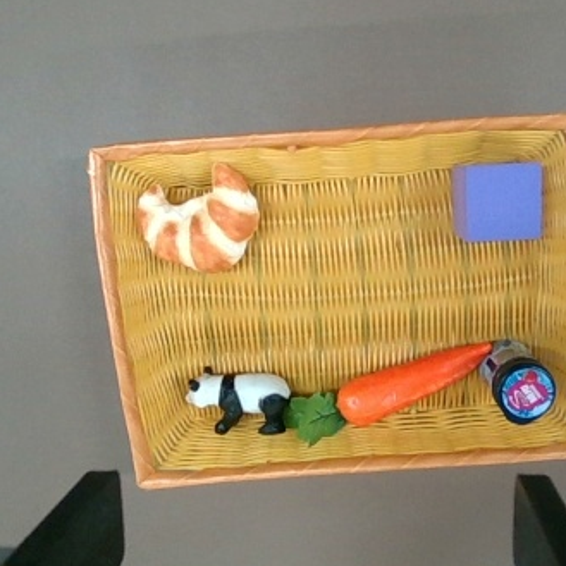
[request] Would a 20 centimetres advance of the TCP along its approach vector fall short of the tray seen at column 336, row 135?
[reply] Yes.
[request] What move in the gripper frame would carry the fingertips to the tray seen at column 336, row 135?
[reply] Left 0.9 centimetres; up 13.0 centimetres; forward 37.7 centimetres.
